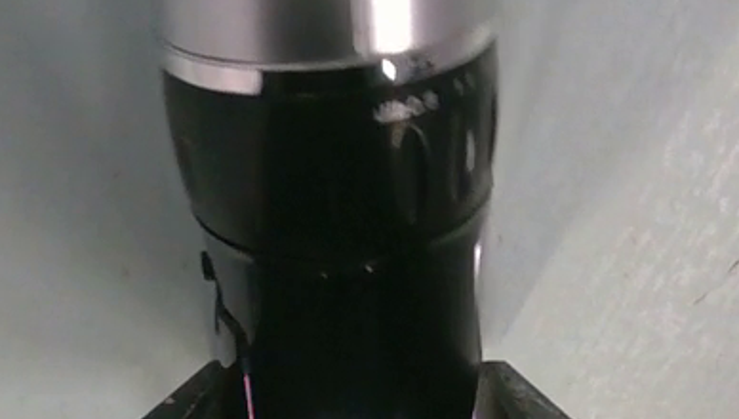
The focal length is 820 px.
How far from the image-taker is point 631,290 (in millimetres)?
152

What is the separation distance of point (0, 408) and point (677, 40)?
13.3 centimetres

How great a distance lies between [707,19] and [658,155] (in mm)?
23

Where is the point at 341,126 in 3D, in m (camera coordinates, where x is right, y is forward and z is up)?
(-0.003, 0.090, 0.009)

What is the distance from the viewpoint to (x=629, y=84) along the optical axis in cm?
13.1

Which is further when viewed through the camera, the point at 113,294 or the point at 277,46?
the point at 113,294

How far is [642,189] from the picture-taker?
141mm

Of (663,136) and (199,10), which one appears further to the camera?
(663,136)

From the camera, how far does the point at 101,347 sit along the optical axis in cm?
14.5

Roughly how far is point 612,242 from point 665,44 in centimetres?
3.6

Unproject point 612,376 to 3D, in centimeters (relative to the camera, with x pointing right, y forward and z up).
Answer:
(4.9, 16.2, -3.3)

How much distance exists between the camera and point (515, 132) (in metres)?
0.133

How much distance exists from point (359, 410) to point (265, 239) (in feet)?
0.094

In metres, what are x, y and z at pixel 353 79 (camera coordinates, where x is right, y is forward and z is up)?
(-0.002, 0.087, 0.013)

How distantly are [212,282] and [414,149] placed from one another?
6.1 centimetres

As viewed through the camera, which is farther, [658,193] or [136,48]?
[658,193]

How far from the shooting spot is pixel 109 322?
14.2 cm

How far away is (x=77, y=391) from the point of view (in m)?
0.149

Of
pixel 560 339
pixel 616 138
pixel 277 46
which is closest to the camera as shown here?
pixel 277 46

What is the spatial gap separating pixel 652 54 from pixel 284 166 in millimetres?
67

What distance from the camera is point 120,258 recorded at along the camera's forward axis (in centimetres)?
13.6

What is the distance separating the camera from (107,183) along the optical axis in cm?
12.9

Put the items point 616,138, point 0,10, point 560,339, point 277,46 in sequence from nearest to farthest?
point 277,46 → point 0,10 → point 616,138 → point 560,339
